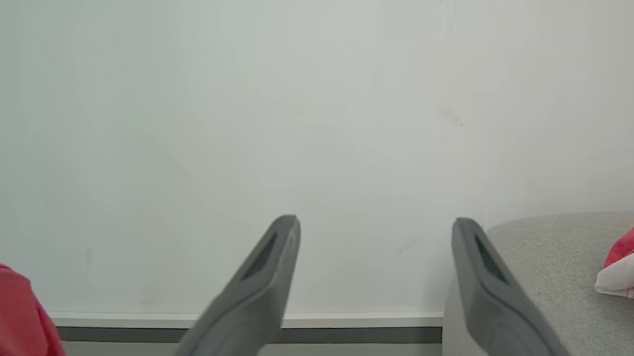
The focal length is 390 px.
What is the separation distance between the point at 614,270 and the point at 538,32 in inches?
13.70

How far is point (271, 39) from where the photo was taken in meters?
0.554

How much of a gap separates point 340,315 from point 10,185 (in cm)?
60.6

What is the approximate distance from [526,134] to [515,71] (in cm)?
9.2

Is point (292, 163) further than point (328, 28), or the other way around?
point (292, 163)

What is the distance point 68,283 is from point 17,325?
25.06 inches

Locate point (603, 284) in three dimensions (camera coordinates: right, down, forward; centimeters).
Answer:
(23.3, 8.7, 27.8)

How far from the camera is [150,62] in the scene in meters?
0.599

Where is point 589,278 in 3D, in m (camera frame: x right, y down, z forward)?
(0.240, 0.089, 0.304)

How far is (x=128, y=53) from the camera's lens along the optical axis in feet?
1.970

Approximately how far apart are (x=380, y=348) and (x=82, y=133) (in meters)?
0.619

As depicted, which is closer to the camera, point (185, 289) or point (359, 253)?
point (359, 253)

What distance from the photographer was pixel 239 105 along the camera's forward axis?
59.7 centimetres

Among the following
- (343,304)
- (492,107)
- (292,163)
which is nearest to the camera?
(492,107)

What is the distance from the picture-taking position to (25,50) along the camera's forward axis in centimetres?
62.7

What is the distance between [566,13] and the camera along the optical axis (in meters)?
0.463

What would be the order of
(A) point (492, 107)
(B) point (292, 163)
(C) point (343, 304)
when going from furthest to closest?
1. (C) point (343, 304)
2. (B) point (292, 163)
3. (A) point (492, 107)

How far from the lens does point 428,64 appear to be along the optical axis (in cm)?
52.3

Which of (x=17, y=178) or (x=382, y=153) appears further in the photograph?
(x=17, y=178)

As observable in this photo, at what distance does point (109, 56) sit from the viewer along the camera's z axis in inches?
23.89

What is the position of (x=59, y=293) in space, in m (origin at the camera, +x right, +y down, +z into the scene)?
(-0.494, 0.225, 0.806)

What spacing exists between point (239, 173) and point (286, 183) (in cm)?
7.6

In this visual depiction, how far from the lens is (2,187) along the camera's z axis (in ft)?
2.399
